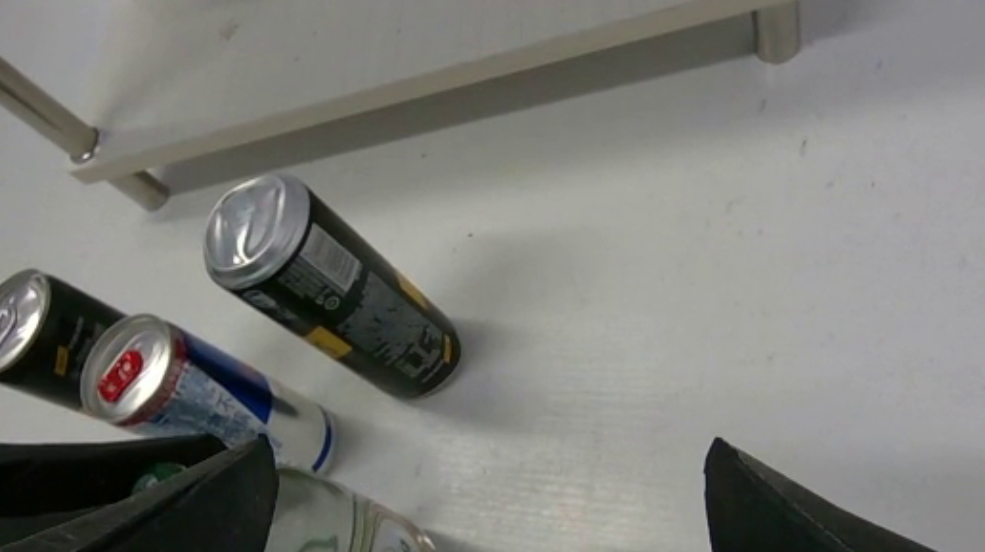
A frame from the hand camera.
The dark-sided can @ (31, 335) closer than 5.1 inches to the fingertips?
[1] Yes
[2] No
[2]
